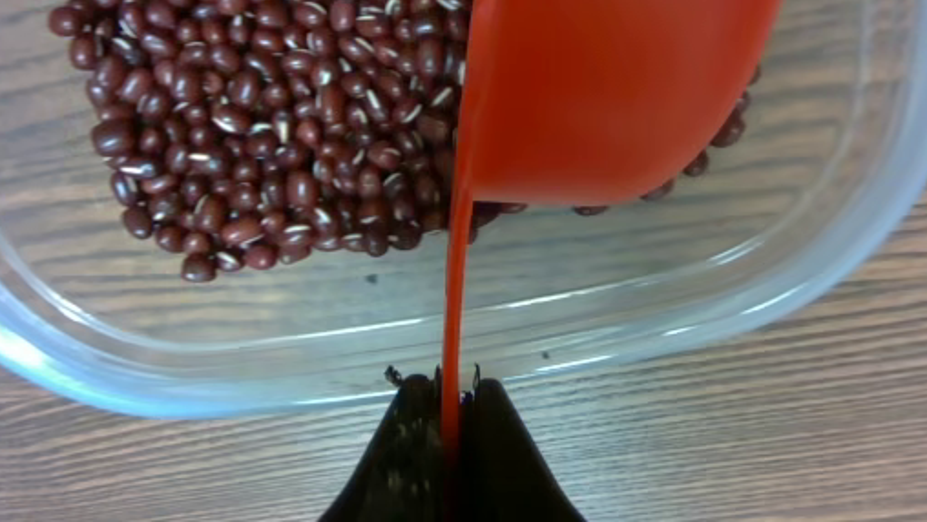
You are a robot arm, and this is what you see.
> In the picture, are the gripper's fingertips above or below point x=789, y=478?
The gripper's fingertips appear above point x=789, y=478 in the picture.
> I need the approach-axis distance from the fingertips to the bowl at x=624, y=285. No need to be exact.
3 inches ahead.
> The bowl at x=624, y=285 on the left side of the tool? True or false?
false
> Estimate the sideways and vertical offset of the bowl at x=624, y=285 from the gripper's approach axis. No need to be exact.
It's 2 inches right and 1 inch down.
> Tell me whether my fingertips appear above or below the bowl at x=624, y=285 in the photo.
In the photo, the fingertips are below the bowl at x=624, y=285.
